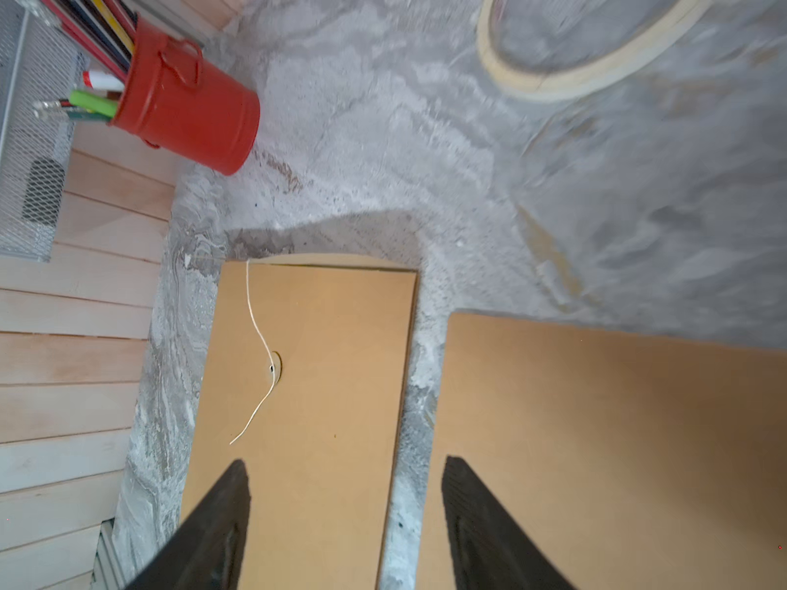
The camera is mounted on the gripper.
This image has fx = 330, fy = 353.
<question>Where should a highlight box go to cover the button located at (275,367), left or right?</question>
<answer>Left</answer>
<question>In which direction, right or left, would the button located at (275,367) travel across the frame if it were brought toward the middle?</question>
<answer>Right</answer>
